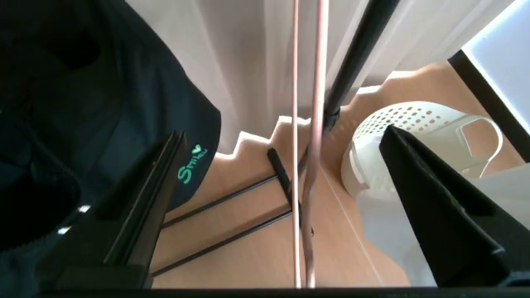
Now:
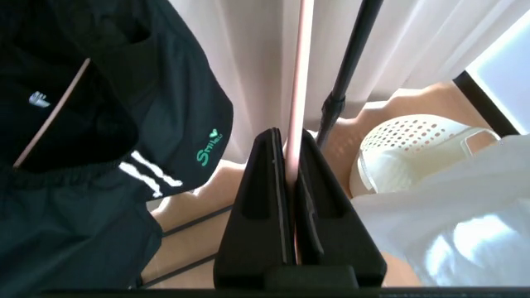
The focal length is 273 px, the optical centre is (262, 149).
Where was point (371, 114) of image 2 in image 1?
[364, 99]
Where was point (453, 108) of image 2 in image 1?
[447, 89]
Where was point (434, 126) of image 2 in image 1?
[429, 113]
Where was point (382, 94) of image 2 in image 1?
[376, 79]
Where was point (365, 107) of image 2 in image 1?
[358, 92]
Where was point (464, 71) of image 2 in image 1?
[459, 50]
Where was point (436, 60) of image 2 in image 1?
[432, 41]
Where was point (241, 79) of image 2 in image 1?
[224, 74]
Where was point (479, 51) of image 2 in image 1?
[476, 30]
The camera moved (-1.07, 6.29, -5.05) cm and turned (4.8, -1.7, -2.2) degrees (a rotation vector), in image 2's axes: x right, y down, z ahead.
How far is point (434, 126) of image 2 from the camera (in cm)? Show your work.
Match in image 1: (429, 113)
Lens distortion: small
Without the rotation = (429, 113) rotated by (-4.8, 1.7, 2.2) degrees = (440, 142)
Shift in y = 142 − 126 = 16 px
Pixels from centre = 142 − 149 = -7 px
Depth = (focal length × move down − pixels from centre × move ahead) ÷ shift = (273 × 6.29 − (-7) × (-5.05)) ÷ 16 = (1717.17 − 35.35) ÷ 16 = 1681.82 ÷ 16 = 105.1 cm
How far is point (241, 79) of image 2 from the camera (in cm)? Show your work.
Match in image 1: (224, 74)
Lens distortion: small
Without the rotation = (224, 74) rotated by (-4.8, 1.7, 2.2) degrees = (235, 97)
Shift in y = 97 − 79 = 18 px
Pixels from centre = 97 − 149 = -52 px
Depth = (focal length × move down − pixels from centre × move ahead) ÷ shift = (273 × 6.29 − (-52) × (-5.05)) ÷ 18 = (1717.17 − 262.6) ÷ 18 = 1454.57 ÷ 18 = 80.8 cm
